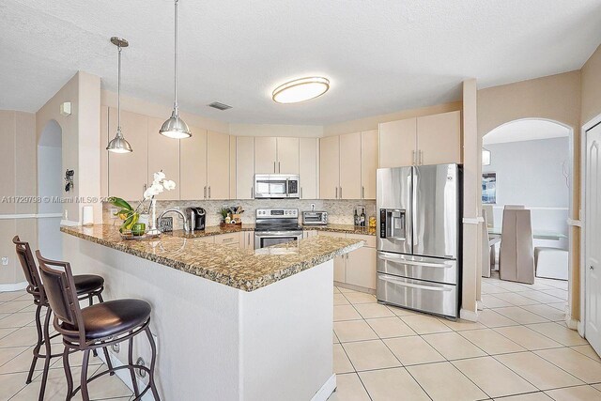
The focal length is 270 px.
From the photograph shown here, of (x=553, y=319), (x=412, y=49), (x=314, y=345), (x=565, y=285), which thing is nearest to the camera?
(x=314, y=345)

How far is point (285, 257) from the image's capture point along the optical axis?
1393 mm

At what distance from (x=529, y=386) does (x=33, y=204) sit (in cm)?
624

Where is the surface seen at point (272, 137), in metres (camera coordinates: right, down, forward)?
(-0.46, -1.04, 4.53)

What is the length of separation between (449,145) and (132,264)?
3.37 metres

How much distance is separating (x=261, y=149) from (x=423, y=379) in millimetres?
3630

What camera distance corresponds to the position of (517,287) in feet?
13.5

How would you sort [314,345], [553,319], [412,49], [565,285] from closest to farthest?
[314,345] → [412,49] → [553,319] → [565,285]

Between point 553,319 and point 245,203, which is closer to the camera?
point 553,319

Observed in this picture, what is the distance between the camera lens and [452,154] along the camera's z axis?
10.6 ft

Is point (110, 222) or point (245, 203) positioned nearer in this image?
point (110, 222)

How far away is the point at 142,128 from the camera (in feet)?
11.0

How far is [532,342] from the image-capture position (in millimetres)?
2555

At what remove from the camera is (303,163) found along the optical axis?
4.58 m

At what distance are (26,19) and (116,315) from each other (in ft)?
6.84

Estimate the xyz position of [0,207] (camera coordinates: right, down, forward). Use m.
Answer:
(-4.33, 0.09, 3.97)

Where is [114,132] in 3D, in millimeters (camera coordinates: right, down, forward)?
(-2093, -759, 3086)

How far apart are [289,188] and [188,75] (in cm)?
225

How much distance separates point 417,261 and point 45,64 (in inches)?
167

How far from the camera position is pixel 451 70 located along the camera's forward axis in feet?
8.79

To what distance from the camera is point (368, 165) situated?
13.5 ft

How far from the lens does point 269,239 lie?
4.21 meters

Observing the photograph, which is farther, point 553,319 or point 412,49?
point 553,319
